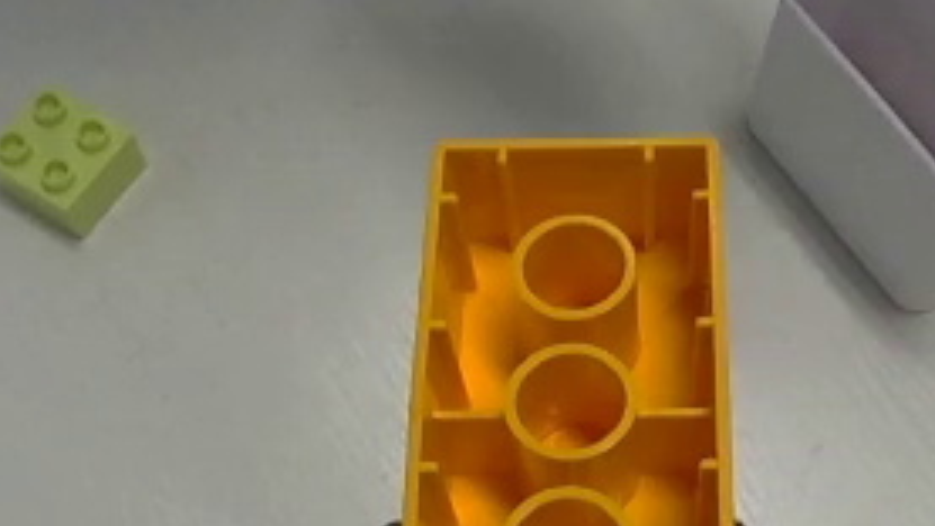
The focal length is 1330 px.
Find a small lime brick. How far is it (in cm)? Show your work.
Pixel: (69, 160)
Endpoints: (20, 122), (114, 200)
Size in pixels = √((114 - 20)² + (200 - 122)²) = 122 px
Real size ≈ 3.4 cm
Distance = focal length · real size / size in pixels = 1330 · 3.4 / 122 = 37.1 cm
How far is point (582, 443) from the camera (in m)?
0.143
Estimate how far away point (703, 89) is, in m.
0.441
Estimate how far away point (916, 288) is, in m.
0.405
